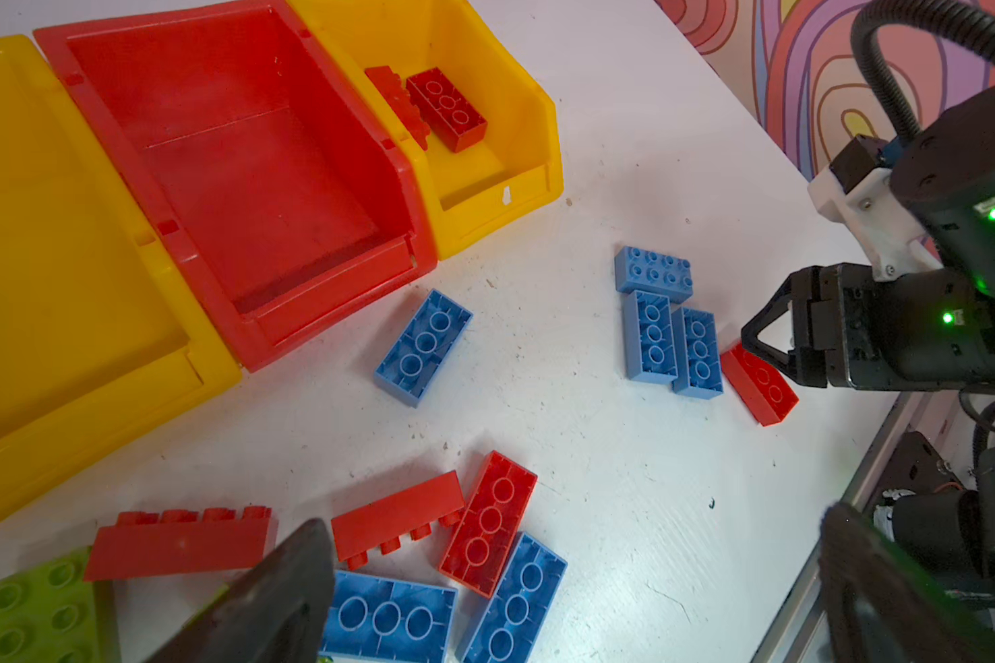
- Which side of the yellow bin at pixel <60, 342> do I nudge, right or left, so it ends up farther from the middle of the image? Return JSON.
- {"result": "right"}
- If an object sitting exactly at the photo's centre swapped places with the lime green lego at pixel <51, 620>, which way would that object move, left or right? Return JSON.
- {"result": "left"}
